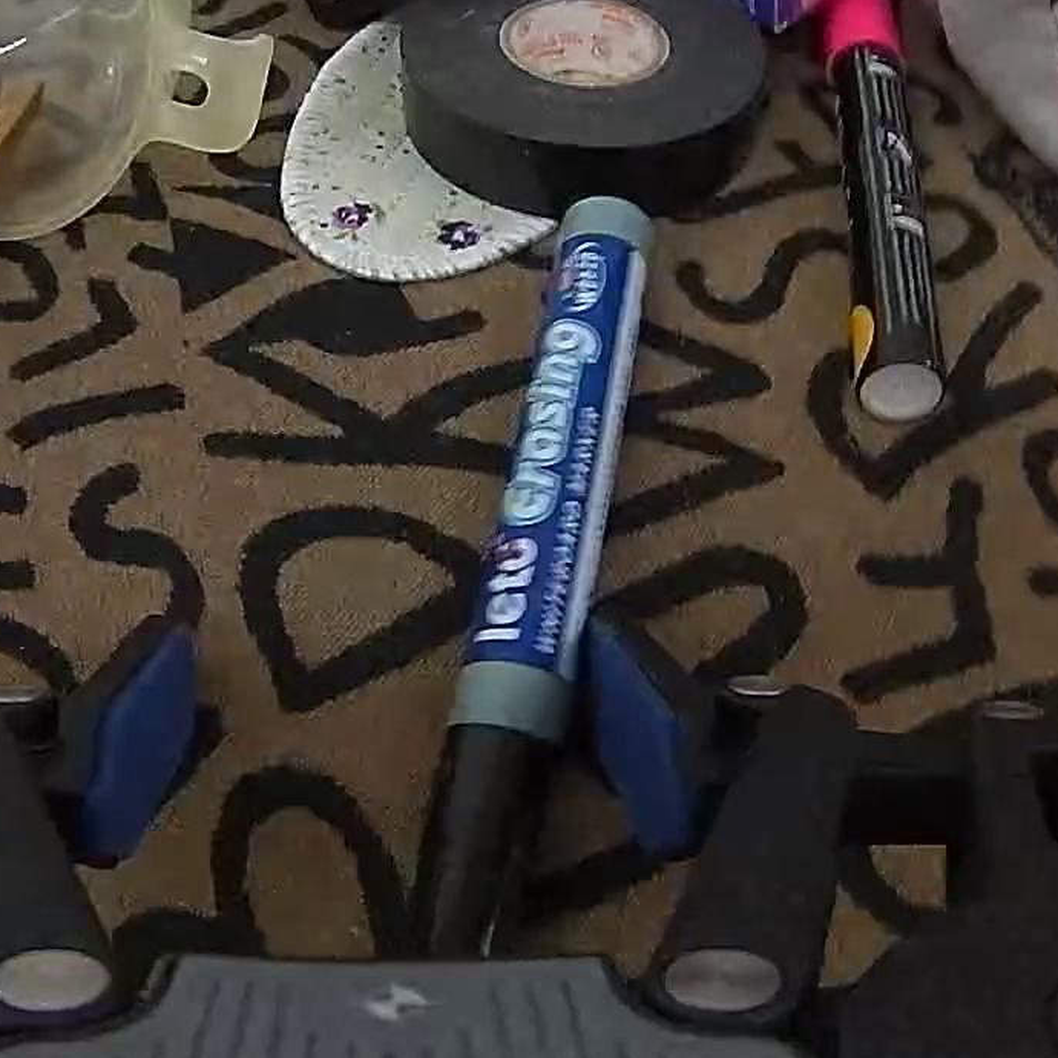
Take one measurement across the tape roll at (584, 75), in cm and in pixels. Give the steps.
Real size ≈ 7.1 cm
Edge pixels: (403, 84), (763, 80)
Size in the image = sqrt((763 - 403)^2 + (84 - 80)^2) = 360 px
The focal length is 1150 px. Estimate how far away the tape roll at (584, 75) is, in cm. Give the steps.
Depth = focal length * real size / size in the image = 1150 * 7.1 / 360 = 22.7 cm
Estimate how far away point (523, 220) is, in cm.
20.6
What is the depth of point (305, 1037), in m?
0.053
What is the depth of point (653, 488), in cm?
16.9
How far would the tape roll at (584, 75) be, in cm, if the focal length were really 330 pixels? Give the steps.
Depth = focal length * real size / size in the image = 330 * 7.1 / 360 = 6.5 cm
